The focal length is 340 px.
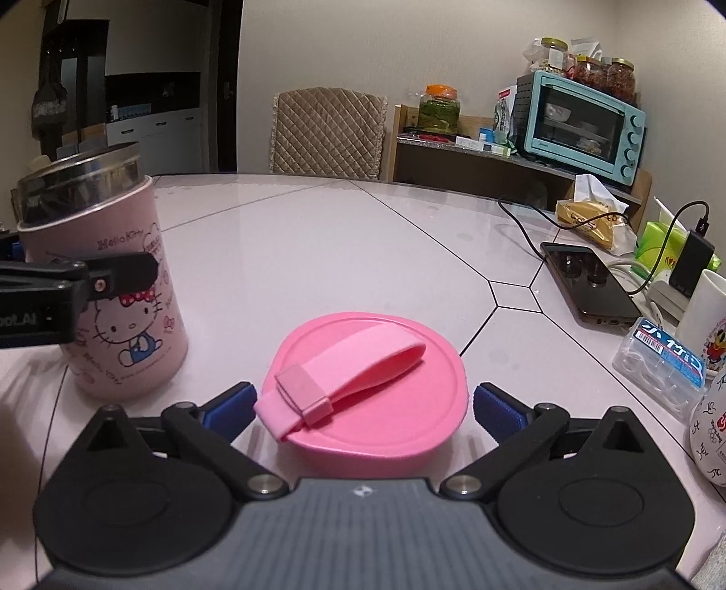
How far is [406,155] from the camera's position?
1.098 meters

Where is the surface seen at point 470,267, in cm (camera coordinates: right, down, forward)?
(10.3, -3.8, 31.7)

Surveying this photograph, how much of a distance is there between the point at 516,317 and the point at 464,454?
0.465ft

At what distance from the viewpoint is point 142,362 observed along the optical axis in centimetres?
15.0

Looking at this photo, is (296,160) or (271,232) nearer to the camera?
(271,232)

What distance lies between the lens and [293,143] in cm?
112.2

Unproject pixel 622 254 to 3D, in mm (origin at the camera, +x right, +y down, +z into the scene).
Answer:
(408, -82, 416)

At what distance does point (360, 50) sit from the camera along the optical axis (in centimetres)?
101.8

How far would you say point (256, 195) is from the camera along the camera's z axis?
47.6cm

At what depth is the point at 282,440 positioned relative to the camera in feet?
0.376

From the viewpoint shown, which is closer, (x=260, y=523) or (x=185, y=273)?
(x=260, y=523)

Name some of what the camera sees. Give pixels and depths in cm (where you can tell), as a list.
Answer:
- small plastic box [663,359]
- pink cap [377,404]: 13.2 cm
- phone [590,282]: 28.6 cm

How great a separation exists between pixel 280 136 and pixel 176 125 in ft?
6.109

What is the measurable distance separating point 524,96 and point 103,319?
3.824 feet

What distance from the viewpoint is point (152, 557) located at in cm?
3.1

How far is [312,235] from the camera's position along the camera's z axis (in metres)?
0.354

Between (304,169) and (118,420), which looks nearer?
(118,420)

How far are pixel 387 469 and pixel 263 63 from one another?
151.1cm
